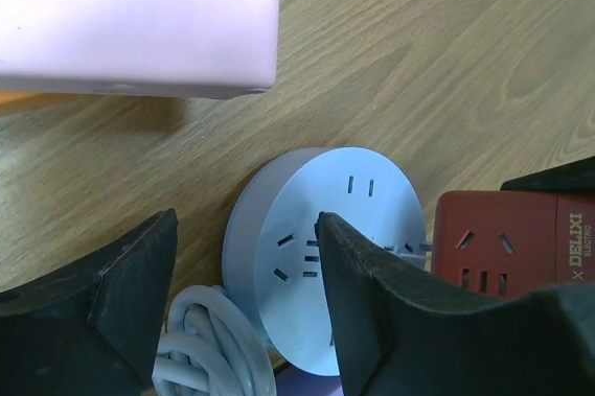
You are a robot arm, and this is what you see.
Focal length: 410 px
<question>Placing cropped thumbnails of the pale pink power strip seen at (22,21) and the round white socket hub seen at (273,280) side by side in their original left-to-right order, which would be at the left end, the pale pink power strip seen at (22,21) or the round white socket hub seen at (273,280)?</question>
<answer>The pale pink power strip.</answer>
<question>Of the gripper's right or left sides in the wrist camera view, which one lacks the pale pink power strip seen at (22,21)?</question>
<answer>Right.</answer>
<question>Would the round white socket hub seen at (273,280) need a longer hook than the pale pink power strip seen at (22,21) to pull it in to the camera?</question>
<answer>Yes.</answer>
